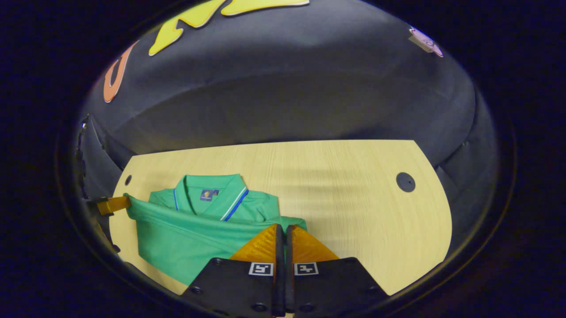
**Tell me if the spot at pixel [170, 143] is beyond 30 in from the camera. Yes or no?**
no

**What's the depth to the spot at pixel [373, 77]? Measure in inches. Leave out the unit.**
6.7

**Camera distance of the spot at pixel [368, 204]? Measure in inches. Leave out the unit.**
8.1

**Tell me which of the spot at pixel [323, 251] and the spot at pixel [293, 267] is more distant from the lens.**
spot at pixel [323, 251]

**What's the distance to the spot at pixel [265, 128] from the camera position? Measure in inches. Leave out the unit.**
11.7

